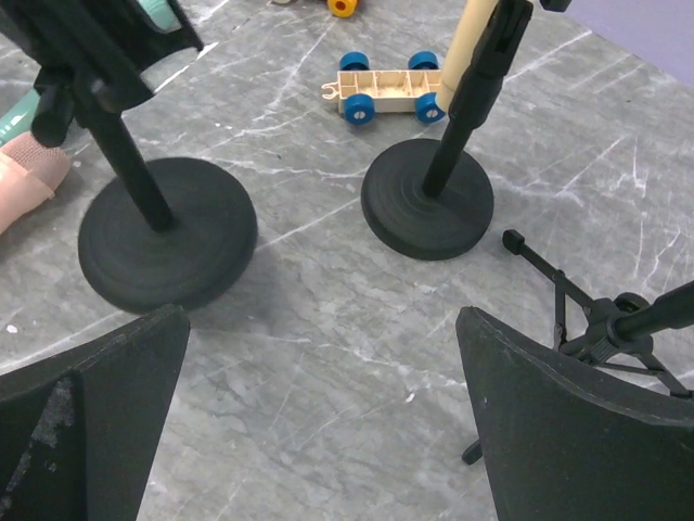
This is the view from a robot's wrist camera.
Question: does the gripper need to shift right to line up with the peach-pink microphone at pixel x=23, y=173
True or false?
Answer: false

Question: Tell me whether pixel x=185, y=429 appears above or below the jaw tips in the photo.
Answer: below

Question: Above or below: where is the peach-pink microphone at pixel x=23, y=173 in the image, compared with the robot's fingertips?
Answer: above

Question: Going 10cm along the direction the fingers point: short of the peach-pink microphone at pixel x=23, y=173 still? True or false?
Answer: true

